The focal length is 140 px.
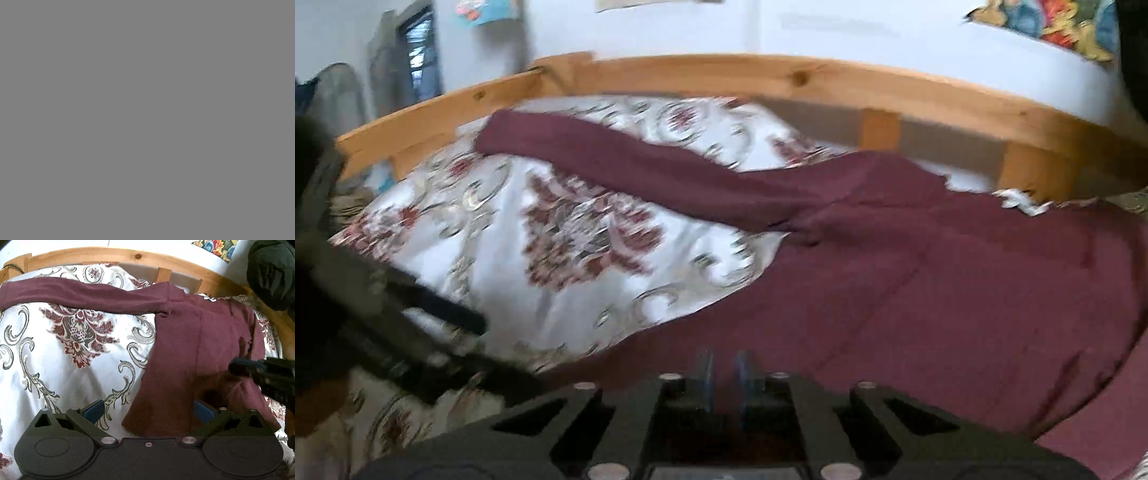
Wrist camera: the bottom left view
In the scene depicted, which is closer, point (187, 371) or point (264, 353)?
point (187, 371)

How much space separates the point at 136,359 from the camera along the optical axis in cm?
25.7

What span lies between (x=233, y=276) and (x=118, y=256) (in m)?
0.571

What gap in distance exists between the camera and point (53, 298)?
0.190m

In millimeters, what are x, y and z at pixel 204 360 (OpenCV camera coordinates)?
(127, -14, 298)

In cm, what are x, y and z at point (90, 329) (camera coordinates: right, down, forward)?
(-11.6, -7.4, 24.7)

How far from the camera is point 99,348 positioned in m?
0.237

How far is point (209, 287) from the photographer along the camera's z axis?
46.8cm

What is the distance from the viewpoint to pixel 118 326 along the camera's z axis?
28.8 cm

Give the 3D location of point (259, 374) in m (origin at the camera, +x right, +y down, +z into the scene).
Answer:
(0.153, 0.011, 0.146)

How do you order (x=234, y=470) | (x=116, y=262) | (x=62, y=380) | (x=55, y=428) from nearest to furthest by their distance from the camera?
1. (x=234, y=470)
2. (x=55, y=428)
3. (x=62, y=380)
4. (x=116, y=262)

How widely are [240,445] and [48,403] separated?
0.672 feet

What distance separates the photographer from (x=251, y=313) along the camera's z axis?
0.399 m

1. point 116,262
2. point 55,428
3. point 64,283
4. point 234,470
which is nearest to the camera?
point 234,470

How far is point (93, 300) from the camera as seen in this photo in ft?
0.854

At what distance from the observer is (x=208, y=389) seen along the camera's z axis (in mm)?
263

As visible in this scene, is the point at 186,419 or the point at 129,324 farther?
the point at 129,324

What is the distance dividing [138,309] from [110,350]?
0.148 m

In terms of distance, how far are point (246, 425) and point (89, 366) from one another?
21.9 centimetres

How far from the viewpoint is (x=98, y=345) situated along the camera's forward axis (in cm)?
24.1

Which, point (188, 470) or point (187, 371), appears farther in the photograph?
point (187, 371)

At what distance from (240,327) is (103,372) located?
455 millimetres

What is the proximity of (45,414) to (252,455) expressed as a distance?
0.120 m
